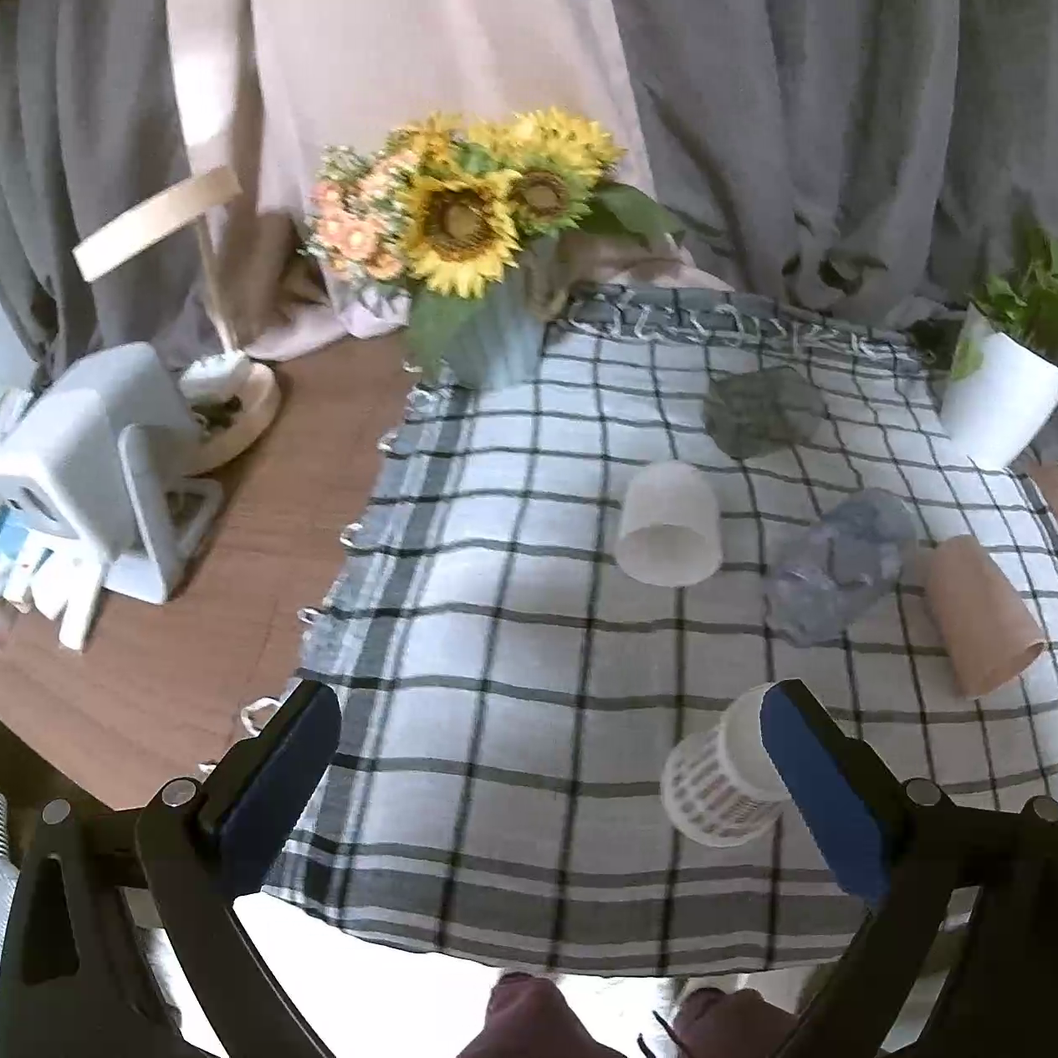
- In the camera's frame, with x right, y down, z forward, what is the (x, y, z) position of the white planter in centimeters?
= 45.2, -12.8, 39.4
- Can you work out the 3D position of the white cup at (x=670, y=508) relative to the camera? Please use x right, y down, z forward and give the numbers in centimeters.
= 7.3, -1.8, 30.6
